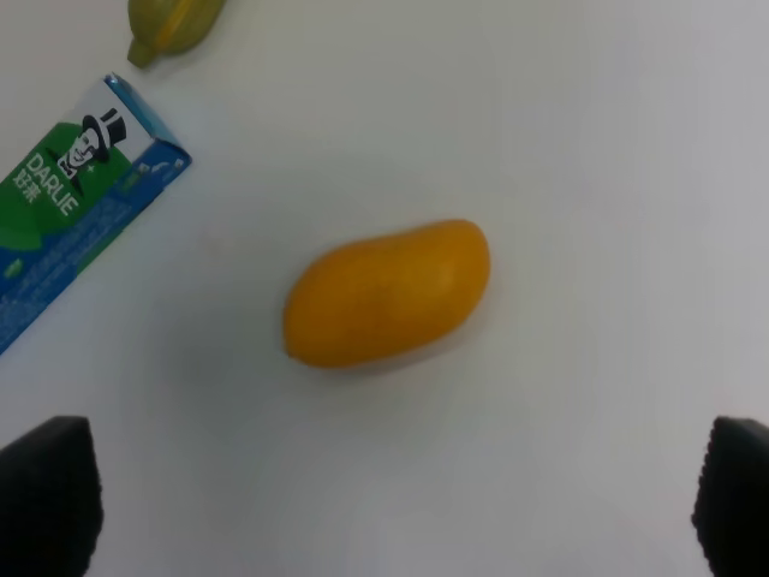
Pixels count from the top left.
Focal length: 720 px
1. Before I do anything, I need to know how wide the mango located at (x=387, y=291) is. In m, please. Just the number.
0.063
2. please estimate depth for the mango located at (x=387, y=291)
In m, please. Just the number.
0.361
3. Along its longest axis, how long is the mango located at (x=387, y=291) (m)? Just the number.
0.112
